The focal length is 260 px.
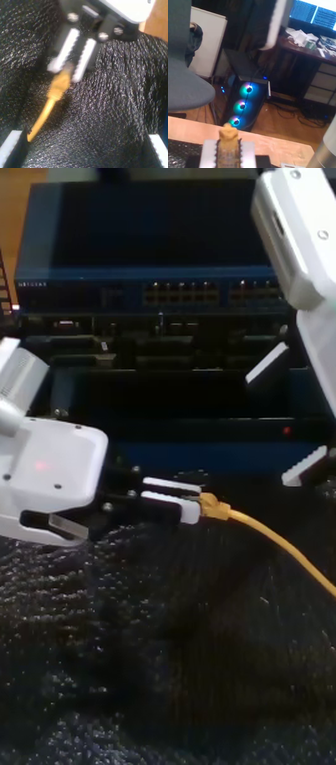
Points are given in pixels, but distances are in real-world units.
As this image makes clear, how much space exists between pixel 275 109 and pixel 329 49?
70.8 centimetres

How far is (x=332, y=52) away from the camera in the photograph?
1900 mm

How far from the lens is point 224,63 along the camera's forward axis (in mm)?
1940

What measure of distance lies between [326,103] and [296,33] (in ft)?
3.07

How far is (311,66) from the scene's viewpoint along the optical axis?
2406mm

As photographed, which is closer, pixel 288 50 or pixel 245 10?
pixel 288 50

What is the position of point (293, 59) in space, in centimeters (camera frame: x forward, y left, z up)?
(238.3, -37.0, 22.1)

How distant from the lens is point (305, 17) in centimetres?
202.8

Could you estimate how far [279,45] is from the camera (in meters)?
1.68

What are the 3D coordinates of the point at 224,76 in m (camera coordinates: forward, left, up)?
(1.916, 0.204, 0.055)

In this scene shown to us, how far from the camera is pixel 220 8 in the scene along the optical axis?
2.37m

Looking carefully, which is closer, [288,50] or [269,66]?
[288,50]

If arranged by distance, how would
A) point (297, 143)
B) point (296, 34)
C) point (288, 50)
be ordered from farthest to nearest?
point (296, 34) → point (288, 50) → point (297, 143)

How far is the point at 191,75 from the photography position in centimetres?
143.0

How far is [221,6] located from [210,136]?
75.11 inches

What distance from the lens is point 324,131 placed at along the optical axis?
2309mm

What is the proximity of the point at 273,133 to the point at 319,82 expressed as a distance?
73.1cm

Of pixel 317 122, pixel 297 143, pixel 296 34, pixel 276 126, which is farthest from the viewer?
pixel 317 122

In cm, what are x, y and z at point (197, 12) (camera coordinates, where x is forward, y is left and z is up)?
(198.9, 41.2, 54.3)

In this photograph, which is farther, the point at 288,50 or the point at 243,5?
the point at 243,5

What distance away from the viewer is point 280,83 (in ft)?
8.24

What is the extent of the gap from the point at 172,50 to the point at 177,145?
1069mm

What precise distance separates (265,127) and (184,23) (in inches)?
40.06
